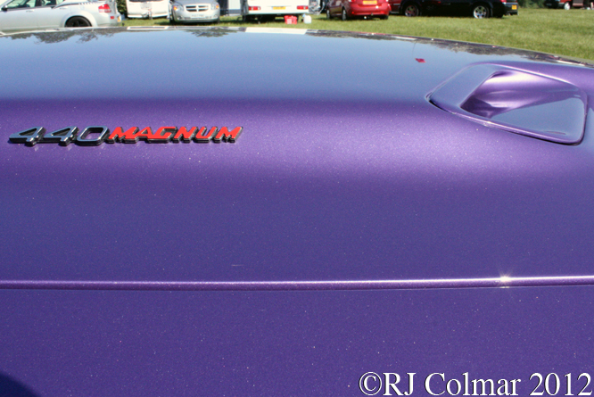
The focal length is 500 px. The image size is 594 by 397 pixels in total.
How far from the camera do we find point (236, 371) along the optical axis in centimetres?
78

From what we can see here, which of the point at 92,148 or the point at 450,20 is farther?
the point at 450,20

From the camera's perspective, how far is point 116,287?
0.81 m

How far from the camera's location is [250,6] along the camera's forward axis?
17328mm

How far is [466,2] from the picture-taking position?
1978cm

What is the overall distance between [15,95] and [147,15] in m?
23.4

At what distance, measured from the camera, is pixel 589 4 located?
116ft

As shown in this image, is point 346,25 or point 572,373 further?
point 346,25

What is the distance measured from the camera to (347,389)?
78 centimetres

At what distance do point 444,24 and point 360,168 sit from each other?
16.3 meters

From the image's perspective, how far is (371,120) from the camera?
96 centimetres

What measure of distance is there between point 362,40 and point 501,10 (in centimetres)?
2021

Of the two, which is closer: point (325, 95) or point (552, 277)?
point (552, 277)

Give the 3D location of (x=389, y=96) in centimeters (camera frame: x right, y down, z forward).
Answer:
(19, -21, 103)

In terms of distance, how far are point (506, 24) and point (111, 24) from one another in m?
12.3

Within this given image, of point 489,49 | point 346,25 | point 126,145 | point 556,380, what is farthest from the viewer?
point 346,25

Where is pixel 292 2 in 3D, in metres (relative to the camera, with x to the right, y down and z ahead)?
(-0.17, -6.78, 17.22)

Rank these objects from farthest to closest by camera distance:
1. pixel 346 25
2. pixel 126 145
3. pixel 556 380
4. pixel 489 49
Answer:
pixel 346 25
pixel 489 49
pixel 126 145
pixel 556 380

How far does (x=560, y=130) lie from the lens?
1.03 meters

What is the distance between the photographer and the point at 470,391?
0.79 meters

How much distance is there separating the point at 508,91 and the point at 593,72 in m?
0.37

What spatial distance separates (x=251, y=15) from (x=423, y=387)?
1866 cm

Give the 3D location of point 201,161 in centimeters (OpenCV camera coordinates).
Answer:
(-18, -7, 91)
